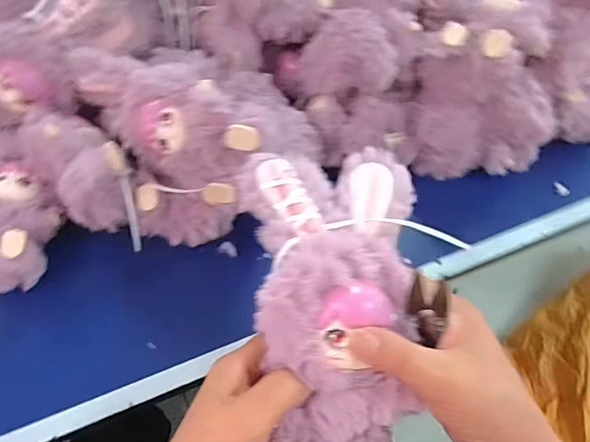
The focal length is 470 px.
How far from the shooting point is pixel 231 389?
27.8cm

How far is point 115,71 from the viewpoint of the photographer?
43.1 cm

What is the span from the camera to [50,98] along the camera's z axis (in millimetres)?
453

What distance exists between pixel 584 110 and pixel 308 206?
384 mm

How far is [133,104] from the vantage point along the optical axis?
0.422 m

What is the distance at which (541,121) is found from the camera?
494 millimetres

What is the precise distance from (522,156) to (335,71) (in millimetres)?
229

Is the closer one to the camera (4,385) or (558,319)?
(4,385)

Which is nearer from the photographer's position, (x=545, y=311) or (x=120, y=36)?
(x=120, y=36)

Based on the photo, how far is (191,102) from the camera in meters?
0.392

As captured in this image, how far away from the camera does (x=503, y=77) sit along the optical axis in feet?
1.521

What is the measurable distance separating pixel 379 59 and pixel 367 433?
0.333 m

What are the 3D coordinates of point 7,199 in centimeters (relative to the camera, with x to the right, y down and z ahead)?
(-27.4, -2.0, 42.1)

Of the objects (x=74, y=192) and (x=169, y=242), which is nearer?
(x=74, y=192)

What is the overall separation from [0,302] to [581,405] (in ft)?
3.024

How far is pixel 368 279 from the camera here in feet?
0.916

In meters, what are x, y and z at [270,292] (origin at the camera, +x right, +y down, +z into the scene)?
(-0.016, 0.044, 0.280)

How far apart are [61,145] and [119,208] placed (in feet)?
0.249

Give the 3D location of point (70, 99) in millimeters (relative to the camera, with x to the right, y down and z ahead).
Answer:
(-227, -121, 461)

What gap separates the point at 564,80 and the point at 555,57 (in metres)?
0.027

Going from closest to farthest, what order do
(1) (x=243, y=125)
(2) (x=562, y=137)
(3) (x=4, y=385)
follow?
1. (1) (x=243, y=125)
2. (3) (x=4, y=385)
3. (2) (x=562, y=137)

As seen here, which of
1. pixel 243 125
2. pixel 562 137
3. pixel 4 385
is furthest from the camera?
pixel 562 137

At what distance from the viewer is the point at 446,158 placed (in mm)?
513
